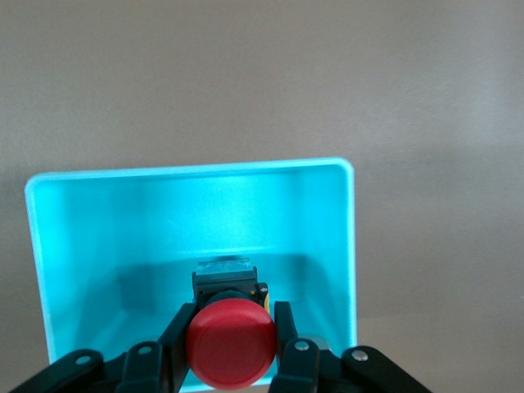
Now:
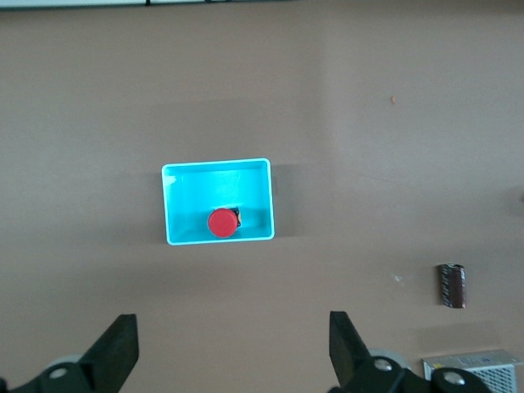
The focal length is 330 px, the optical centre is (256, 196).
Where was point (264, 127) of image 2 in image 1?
[308, 75]
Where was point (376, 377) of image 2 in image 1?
on the gripper
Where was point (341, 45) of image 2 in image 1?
out of view
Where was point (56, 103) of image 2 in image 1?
out of view
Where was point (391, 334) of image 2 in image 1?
out of view
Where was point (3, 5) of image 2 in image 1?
out of view
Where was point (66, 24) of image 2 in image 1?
out of view
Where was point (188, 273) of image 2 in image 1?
out of view
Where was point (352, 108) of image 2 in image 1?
[507, 38]
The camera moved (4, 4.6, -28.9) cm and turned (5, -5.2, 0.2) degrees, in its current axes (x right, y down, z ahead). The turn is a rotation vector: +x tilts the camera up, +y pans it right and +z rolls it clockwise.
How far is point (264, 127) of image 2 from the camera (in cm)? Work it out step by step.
Match in image 1: (308, 75)
Lens distortion: small
Without the rotation = (308, 75) rotated by (-5, 5.2, -0.2) degrees = (337, 105)
Shift in x = 337 - 264 = 73 px
Pixels from centre = 337 - 256 = 81 px
Depth = (focal length * move right - pixels from centre * move ahead) / shift = (330 * 4 - 81 * (-28.9)) / 73 = (1320 - (-2340.9)) / 73 = 3660.9 / 73 = 50.1 cm
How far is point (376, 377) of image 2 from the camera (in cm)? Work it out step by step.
Match in image 1: it moves with the camera, so can't triangulate
Depth by eye: about 9.8 cm
